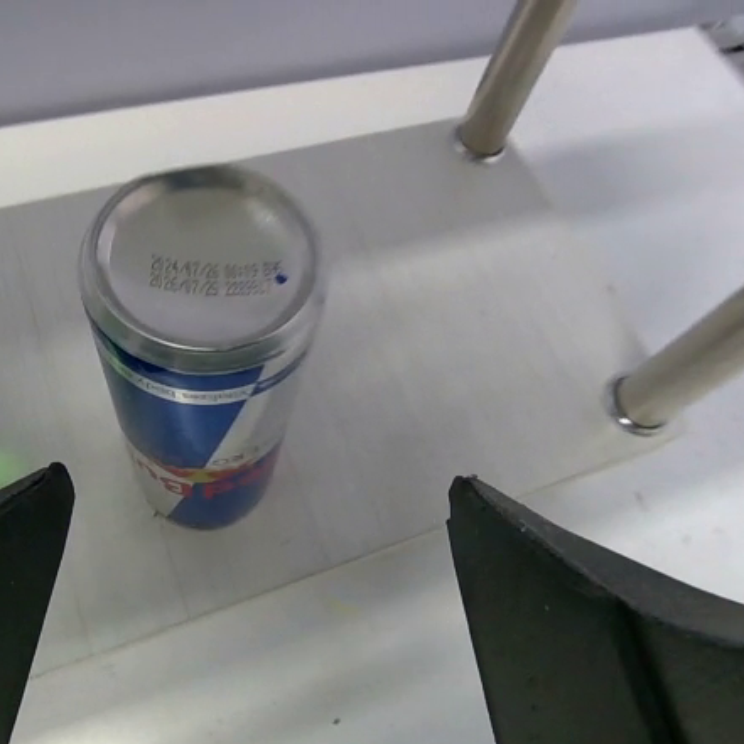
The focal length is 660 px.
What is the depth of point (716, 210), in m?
0.439
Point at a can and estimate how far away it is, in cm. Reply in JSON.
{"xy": [203, 291], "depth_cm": 13.1}
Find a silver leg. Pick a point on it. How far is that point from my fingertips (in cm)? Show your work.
Where the fingertips would meet: at (258, 487), depth ≈ 14.9 cm
Silver leg: at (535, 26), depth ≈ 27.8 cm
Ahead = object depth − fingertip depth = 27.8 − 14.9 = 12.9 cm
Right of the fingertips ≈ 11.3 cm
Down from the fingertips ≈ -18.1 cm
Total distance = √(ahead² + right² + down²) = √(12.9² + 11.3² + (-18.1)²) = 24.9 cm
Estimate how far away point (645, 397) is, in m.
0.272
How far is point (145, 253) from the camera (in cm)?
13.2
